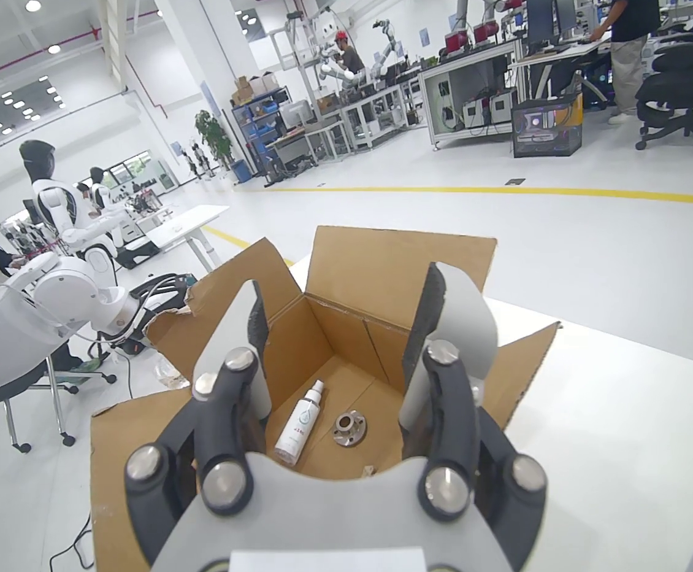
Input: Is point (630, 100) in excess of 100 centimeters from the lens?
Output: Yes.
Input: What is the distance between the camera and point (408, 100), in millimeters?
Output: 5180 millimeters.
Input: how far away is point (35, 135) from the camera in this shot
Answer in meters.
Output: 5.32 meters.
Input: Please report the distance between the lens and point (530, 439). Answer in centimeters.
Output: 36 centimeters.
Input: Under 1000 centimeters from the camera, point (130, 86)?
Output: Yes.
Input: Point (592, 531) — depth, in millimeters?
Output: 268 millimeters.
